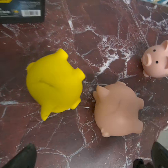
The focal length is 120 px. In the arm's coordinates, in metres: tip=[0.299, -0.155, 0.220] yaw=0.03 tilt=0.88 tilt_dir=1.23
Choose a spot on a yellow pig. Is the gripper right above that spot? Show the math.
Yellow pig: at (53, 85)
Where the gripper would land: (57, 132)
Gap right in the image ≈ -0.028 m
Gap up in the image ≈ 0.077 m
Image right, in the arm's axes = (cos(yaw), sin(yaw)) = (cos(0.03), sin(0.03)) = (1.000, 0.030)
Image up, in the arm's axes = (-sin(yaw), cos(yaw)) = (-0.030, 1.000)
Move = gap right × image right + gap up × image up = -0.028 × (1.000, 0.030) + 0.077 × (-0.030, 1.000) = (-0.030, 0.076) m
Target = tip + move = (0.299, -0.155) + (-0.030, 0.076) = (0.269, -0.079) m
Distance to move = √((-0.030)² + 0.076²) = 0.082 m
Lined up (within 0.02 m)? 0.082 ≥ 0.02, so no
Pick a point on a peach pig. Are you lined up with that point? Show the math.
Peach pig: at (117, 110)
Where the gripper would land: (57, 132)
Gap right in the image ≈ 0.101 m
Gap up in the image ≈ 0.040 m
Image right, in the arm's axes = (cos(yaw), sin(yaw)) = (cos(0.03), sin(0.03)) = (1.000, 0.030)
Image up, in the arm's axes = (-sin(yaw), cos(yaw)) = (-0.030, 1.000)
Move = gap right × image right + gap up × image up = 0.101 × (1.000, 0.030) + 0.040 × (-0.030, 1.000) = (0.100, 0.043) m
Target = tip + move = (0.299, -0.155) + (0.100, 0.043) = (0.399, -0.112) m
Distance to move = √(0.100² + 0.043²) = 0.109 m
Lined up (within 0.02 m)? 0.109 ≥ 0.02, so no
